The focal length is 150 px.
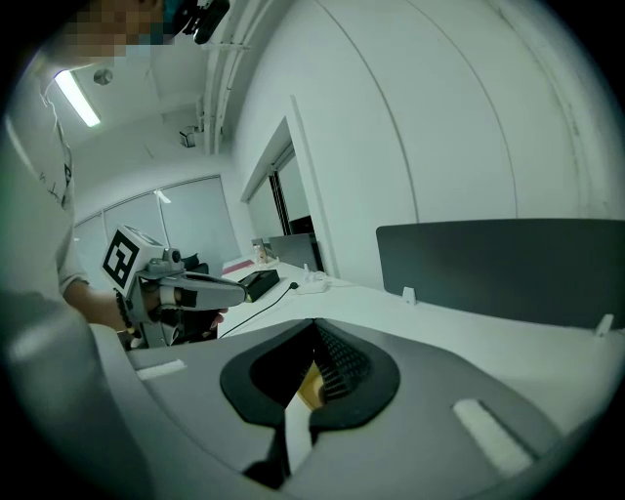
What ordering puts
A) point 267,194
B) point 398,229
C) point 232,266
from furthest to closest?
1. point 232,266
2. point 267,194
3. point 398,229

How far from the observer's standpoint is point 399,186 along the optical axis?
0.435m

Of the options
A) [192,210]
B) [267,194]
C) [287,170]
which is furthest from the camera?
[192,210]

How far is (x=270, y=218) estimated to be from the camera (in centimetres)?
186.4

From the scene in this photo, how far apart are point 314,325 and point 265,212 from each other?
2048mm

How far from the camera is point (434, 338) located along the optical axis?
26.2cm

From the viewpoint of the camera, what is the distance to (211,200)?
2.263 meters

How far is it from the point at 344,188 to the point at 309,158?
0.960 ft

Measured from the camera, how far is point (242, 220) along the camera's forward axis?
2.573m

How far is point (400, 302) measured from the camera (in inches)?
17.06

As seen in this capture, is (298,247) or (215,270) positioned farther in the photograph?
(215,270)

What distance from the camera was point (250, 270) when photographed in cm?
141.4

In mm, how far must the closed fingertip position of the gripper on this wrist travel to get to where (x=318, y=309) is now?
466

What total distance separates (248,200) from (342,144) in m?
2.391

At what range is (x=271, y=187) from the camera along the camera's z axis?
5.134 ft

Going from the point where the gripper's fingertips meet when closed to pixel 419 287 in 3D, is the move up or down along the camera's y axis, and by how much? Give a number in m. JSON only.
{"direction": "down", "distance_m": 0.064}

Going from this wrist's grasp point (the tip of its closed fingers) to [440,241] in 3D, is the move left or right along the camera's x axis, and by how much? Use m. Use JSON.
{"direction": "right", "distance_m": 0.317}

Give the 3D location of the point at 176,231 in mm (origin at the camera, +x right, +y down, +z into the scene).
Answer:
(-2301, -275, 1949)

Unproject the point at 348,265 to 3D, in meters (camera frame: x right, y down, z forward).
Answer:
(0.188, 0.090, 0.769)

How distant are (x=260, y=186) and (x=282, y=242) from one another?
1.148 meters

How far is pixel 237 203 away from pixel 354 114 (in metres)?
2.605

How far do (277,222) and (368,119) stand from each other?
4.712 feet

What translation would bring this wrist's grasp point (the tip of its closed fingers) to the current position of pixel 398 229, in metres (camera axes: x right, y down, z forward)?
(0.247, -0.104, 0.269)

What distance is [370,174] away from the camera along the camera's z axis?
50.7cm

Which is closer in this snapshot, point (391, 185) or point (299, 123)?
point (391, 185)

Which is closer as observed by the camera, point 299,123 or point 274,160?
point 299,123

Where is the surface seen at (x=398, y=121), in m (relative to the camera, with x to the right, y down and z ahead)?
(0.278, -0.410, 0.347)
